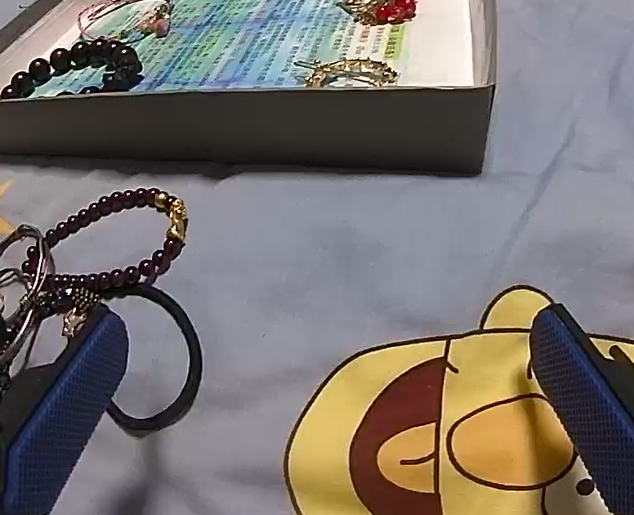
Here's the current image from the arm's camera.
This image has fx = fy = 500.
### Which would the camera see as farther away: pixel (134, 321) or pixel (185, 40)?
Pixel (185, 40)

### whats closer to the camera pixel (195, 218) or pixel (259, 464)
Pixel (259, 464)

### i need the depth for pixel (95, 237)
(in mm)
183 mm

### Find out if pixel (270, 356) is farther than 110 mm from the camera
Yep

